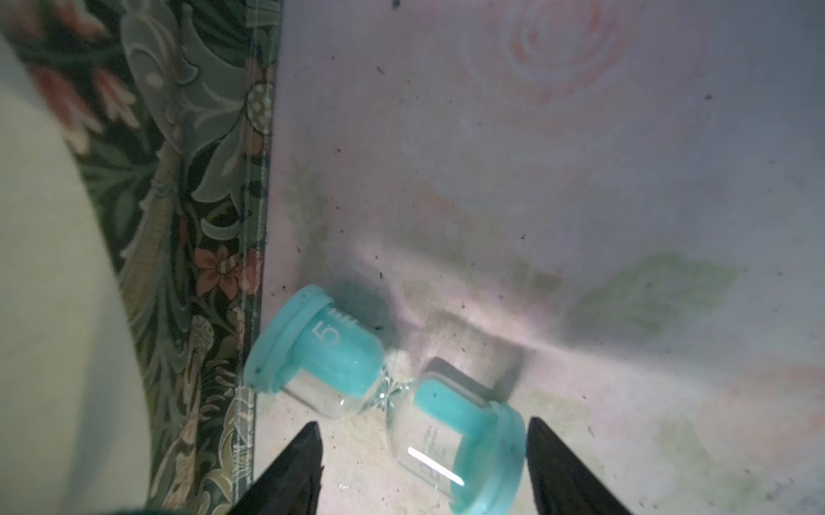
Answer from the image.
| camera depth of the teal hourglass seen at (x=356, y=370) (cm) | 11.4 |
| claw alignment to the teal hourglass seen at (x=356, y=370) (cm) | left 2.3 / up 0.2 |
